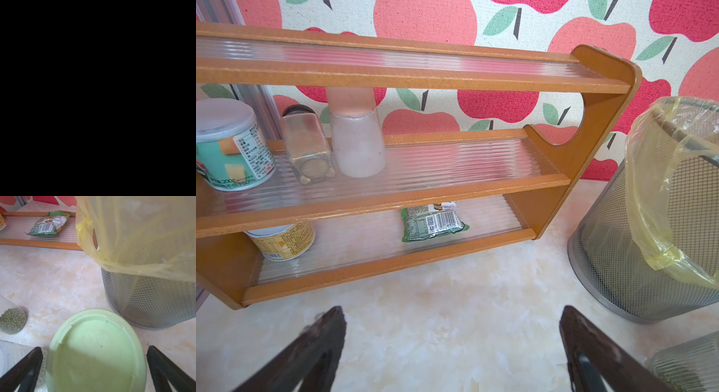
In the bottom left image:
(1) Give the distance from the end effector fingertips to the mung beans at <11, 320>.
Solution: 8.3 in
